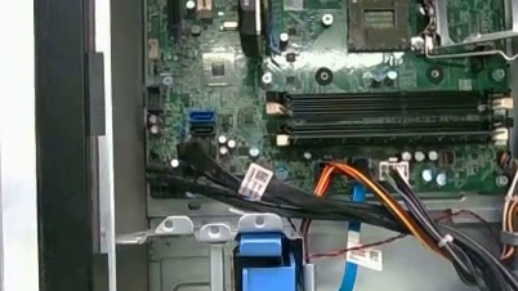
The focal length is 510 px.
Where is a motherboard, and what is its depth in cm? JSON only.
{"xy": [291, 18], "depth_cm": 34.5}
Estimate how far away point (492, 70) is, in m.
0.34
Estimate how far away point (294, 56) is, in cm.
34.4
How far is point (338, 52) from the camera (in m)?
0.34
